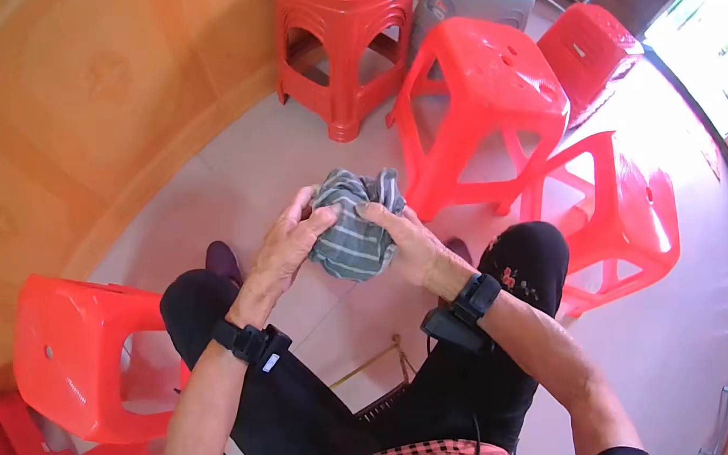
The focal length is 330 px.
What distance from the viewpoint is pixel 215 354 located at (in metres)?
0.283

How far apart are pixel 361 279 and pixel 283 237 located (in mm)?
99

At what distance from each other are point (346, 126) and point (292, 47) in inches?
14.70

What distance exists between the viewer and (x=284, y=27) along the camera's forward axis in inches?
29.78

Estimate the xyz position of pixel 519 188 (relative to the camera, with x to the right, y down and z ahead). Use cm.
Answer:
(41.3, -11.4, 81.3)

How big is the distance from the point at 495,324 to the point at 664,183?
1.995 feet

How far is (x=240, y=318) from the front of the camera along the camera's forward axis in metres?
0.304

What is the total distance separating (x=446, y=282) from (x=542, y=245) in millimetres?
155

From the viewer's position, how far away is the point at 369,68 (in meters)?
0.938

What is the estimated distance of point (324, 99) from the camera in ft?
2.835

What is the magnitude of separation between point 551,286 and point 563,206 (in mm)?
740

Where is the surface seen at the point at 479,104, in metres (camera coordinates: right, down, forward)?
(0.212, -0.239, 0.566)

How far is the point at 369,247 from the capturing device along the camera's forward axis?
1.157 feet

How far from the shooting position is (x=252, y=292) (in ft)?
1.016

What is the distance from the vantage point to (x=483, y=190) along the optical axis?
802 mm

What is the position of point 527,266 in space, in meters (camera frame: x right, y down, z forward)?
(0.213, 0.048, 0.391)

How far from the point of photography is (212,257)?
2.695 ft
